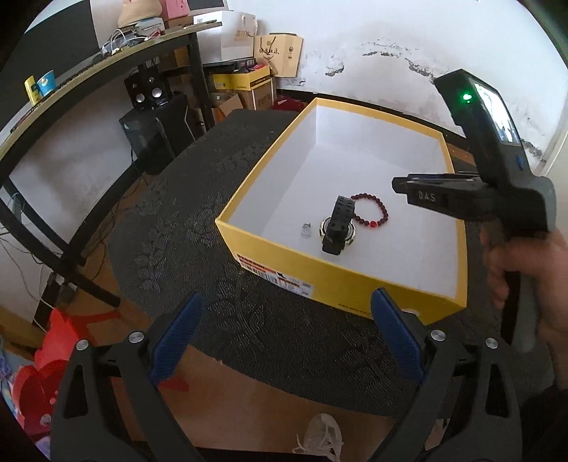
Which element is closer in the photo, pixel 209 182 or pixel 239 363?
pixel 239 363

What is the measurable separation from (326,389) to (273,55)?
1694mm

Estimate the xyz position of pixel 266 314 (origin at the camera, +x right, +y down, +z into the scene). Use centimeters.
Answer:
(-2.2, 10.0, 24.6)

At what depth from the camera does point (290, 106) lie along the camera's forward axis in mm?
1354

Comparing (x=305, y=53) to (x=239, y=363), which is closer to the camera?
(x=239, y=363)

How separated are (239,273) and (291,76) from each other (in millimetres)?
1560

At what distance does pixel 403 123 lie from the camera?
0.306m

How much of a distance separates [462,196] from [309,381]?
0.741ft

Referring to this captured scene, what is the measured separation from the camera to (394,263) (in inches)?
10.67

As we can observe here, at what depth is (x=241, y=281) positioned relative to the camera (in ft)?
0.888

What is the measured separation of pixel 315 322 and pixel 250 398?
1.807 feet

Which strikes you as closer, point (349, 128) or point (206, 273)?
point (206, 273)

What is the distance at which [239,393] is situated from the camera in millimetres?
551

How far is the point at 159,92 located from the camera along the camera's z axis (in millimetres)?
733

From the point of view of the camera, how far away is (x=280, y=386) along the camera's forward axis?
195mm

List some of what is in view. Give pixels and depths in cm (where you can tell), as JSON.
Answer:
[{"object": "red bead bracelet", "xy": [376, 210]}, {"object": "black-framed desk", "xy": [107, 71]}, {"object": "black watch", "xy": [337, 224], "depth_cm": 24.2}, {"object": "small clear ring", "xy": [306, 230]}]

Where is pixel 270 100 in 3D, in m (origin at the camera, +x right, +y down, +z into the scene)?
(-0.102, -0.922, 1.345)

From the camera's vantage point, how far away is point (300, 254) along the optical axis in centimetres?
17.0
